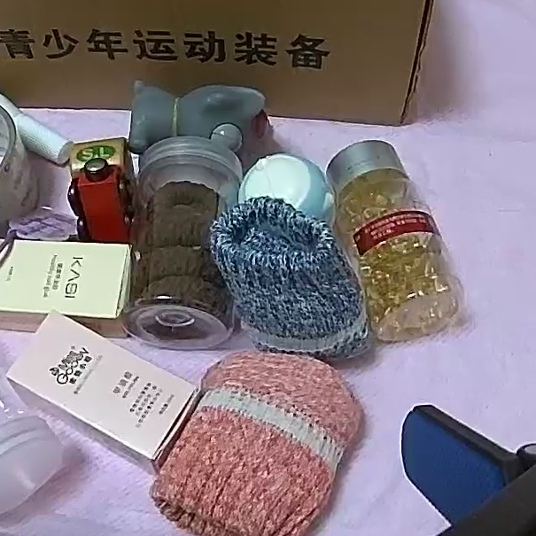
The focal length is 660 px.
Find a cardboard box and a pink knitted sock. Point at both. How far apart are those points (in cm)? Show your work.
Cardboard box: pixel (80, 376), depth ≈ 28.4 cm
Pink knitted sock: pixel (247, 476), depth ≈ 25.0 cm
Difference across the image ≈ 7.8 cm
Depth difference = 28.4 - 25.0 = 3.4 cm
Straight-line distance = √(difference across the image² + depth difference²) = √(7.8² + 3.4²) = 8.5 cm
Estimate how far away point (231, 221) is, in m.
0.28
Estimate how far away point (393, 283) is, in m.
0.29
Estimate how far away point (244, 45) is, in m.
0.34
